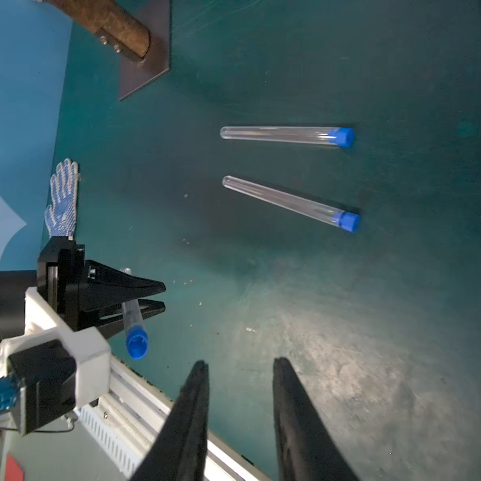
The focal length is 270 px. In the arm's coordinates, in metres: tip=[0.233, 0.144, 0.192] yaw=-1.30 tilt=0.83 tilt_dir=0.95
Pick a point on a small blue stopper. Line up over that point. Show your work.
Small blue stopper: pixel (345, 219)
Going straight down, the gripper lands at: (352, 312)
Offset right in the image ≈ -0.001 m
Offset up in the image ≈ 0.079 m
Image right, in the arm's axes = (cos(yaw), sin(yaw)) = (cos(-1.30), sin(-1.30)) = (0.267, -0.964)
Image up, in the arm's axes = (-sin(yaw), cos(yaw)) = (0.964, 0.267)
Move = offset right * image right + offset up * image up = -0.001 * (0.267, -0.964) + 0.079 * (0.964, 0.267) = (0.076, 0.022) m
Goal = tip + move = (0.233, 0.144) + (0.076, 0.022) = (0.309, 0.166) m
Distance to move = sqrt(0.076^2 + 0.022^2) = 0.079 m
Lined up to begin with (within 0.02 m)? 0.079 >= 0.02, so no
